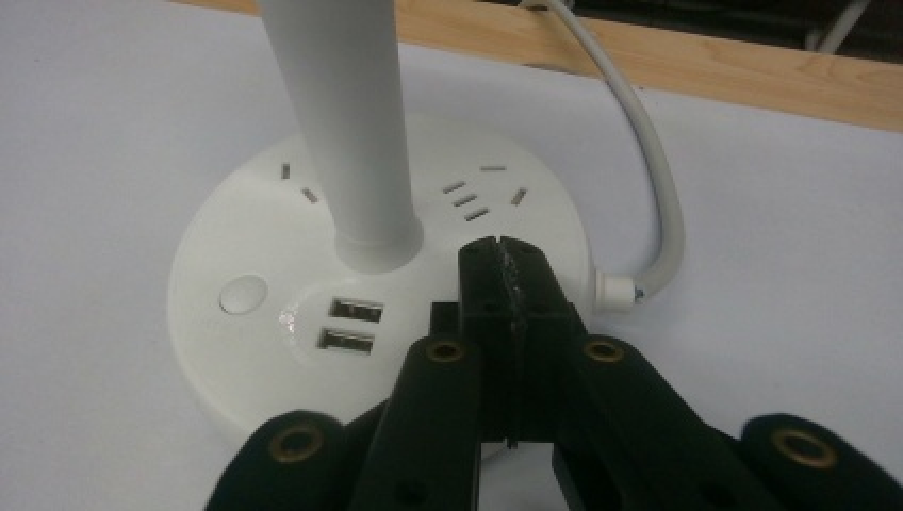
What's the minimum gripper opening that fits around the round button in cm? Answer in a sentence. Width-wise, the round button comes in at 1.2 cm.
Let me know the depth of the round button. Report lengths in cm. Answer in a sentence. The z-distance from the camera to the round button is 12.1 cm.
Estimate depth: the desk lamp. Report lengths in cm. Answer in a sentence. The desk lamp sits 11.6 cm from the camera.
